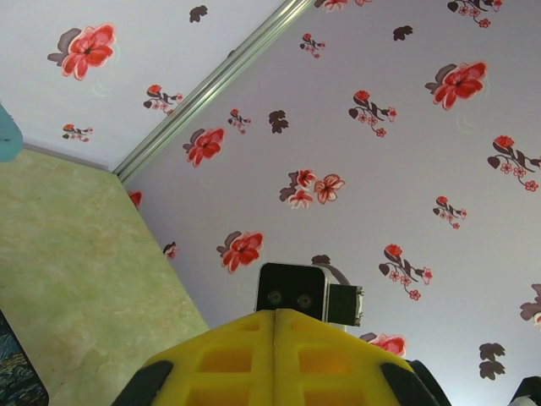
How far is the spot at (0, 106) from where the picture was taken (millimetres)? 334
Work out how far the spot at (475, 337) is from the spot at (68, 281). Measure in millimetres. 711
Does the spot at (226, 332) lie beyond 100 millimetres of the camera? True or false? False
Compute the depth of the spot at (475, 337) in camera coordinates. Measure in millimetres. 618
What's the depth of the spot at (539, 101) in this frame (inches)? 25.0
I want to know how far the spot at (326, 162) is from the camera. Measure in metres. 0.740
